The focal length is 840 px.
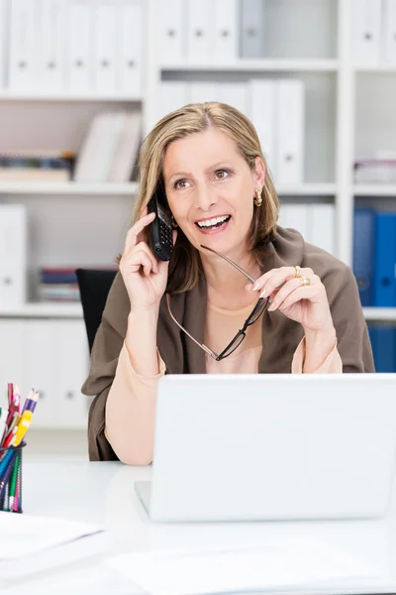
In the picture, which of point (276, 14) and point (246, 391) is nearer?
point (246, 391)

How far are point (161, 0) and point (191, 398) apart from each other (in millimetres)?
2243

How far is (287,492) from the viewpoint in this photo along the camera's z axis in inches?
38.7

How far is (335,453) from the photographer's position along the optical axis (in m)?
0.97

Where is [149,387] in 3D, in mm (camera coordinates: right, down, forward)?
(-82, 154, 1441)

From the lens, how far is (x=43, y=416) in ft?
9.71

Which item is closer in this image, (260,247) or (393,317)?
(260,247)

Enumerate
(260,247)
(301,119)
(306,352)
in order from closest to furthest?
(306,352) < (260,247) < (301,119)

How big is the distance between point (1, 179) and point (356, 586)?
2.42 meters

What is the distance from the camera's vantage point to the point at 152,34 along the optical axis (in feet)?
9.46

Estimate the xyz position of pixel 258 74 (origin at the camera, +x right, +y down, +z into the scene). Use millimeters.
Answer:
(224, -816, 3080)

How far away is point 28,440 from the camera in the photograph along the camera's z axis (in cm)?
313

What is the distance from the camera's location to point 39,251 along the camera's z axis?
10.5 ft

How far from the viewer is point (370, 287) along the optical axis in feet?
9.61

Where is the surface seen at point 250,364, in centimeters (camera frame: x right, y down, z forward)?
(10, 13, 166)

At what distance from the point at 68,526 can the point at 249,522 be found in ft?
0.72

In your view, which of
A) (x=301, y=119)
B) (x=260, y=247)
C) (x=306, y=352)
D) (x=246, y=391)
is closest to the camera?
(x=246, y=391)

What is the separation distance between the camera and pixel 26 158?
298cm

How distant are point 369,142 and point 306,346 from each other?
6.32ft

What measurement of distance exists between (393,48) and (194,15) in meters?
0.69

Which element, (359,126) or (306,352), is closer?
(306,352)

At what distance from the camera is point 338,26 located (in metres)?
2.96

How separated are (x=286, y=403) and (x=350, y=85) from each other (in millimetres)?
2202
